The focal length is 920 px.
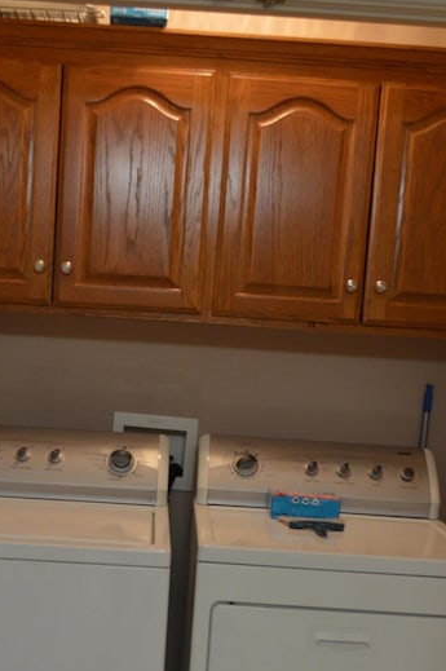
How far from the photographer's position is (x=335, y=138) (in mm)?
2608

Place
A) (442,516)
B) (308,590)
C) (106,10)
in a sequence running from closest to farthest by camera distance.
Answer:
(308,590) < (106,10) < (442,516)

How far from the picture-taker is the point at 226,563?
201cm

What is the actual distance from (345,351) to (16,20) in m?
1.37

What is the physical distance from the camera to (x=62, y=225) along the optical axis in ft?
8.38

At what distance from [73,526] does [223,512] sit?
469mm

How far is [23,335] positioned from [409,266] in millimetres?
1183

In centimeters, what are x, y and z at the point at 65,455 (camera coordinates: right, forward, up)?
(-44, 254, -34)

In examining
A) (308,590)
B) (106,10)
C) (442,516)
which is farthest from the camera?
(442,516)

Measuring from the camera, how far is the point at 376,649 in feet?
6.69

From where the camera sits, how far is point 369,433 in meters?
2.96

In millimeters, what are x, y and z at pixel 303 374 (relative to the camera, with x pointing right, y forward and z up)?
(254, 2951, -126)

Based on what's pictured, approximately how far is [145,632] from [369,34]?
1.93 m

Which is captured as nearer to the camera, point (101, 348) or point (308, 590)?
point (308, 590)

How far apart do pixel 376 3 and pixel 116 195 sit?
37.3 inches

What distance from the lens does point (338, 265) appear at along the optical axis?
2.62m

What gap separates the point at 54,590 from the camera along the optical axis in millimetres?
1971

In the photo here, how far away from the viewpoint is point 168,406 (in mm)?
2903

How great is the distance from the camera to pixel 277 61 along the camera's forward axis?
2.59m

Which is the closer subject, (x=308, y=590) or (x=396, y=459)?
(x=308, y=590)

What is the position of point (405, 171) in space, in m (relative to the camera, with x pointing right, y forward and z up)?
(0.49, 2.61, 0.44)

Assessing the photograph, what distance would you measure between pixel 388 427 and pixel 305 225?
76 cm

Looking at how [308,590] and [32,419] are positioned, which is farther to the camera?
[32,419]
